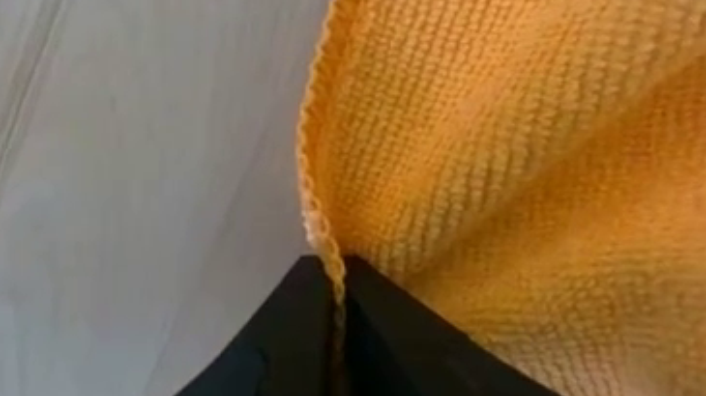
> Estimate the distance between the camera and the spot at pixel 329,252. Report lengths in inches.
3.9
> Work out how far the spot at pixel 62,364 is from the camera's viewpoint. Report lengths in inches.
4.7
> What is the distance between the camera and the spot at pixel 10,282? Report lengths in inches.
4.7
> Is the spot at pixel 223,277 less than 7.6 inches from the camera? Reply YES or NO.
YES
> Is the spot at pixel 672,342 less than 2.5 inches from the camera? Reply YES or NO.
NO
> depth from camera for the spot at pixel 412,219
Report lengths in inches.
4.1
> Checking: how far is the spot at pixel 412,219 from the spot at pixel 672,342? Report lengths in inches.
1.6
